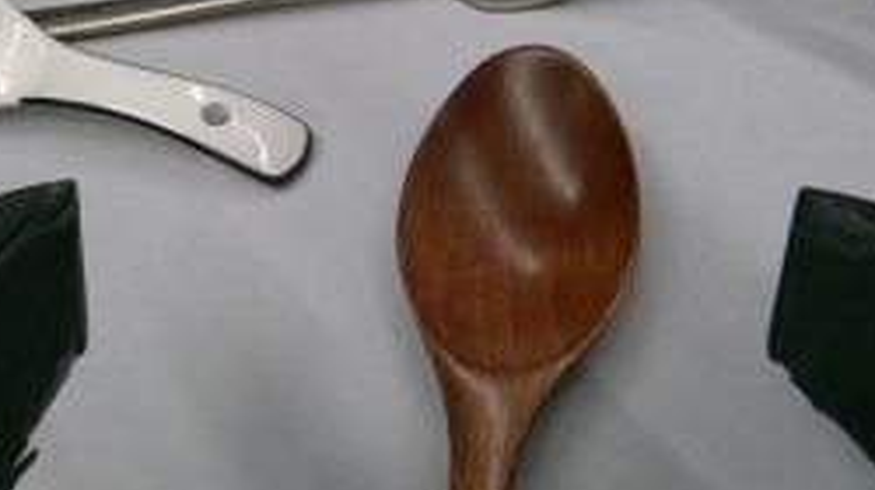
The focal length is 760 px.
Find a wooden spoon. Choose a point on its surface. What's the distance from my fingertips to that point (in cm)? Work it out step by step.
Where the fingertips would meet: pixel (409, 198), depth ≈ 11.2 cm
Wooden spoon: pixel (516, 222), depth ≈ 13.3 cm
Ahead = object depth - fingertip depth = 13.3 - 11.2 = 2.1 cm
Right of the fingertips ≈ 2.0 cm
Down from the fingertips ≈ 0.5 cm
Total distance = √(ahead² + right² + down²) = √(2.1² + 2.0² + 0.5²) = 2.9 cm
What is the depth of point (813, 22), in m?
0.167
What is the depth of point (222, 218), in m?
0.157
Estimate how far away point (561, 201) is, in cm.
13.4
